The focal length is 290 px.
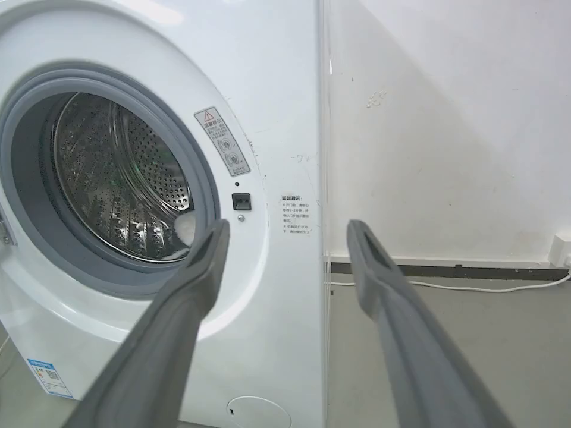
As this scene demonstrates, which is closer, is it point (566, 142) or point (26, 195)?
point (26, 195)

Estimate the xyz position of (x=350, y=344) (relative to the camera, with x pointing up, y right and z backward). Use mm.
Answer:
(-327, 162, -734)

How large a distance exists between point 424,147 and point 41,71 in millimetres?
800

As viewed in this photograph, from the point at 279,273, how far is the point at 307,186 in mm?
120

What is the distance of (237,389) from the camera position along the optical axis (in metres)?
0.478

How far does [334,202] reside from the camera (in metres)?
0.886

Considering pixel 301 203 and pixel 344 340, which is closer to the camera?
pixel 301 203

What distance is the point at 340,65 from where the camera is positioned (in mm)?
733

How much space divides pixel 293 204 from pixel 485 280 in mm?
844

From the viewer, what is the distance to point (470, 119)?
73.2cm

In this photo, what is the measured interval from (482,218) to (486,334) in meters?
0.313

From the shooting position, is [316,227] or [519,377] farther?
[519,377]

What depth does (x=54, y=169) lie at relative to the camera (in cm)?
47.5

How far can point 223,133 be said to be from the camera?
32.2cm

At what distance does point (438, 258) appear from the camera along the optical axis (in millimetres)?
898

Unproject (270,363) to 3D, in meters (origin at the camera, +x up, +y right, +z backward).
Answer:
(-0.223, -0.023, -0.436)

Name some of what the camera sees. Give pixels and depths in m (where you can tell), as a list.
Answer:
- thin white cable (491, 290)
- black skirting strip (436, 270): 0.906 m

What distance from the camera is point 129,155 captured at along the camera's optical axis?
0.639 metres
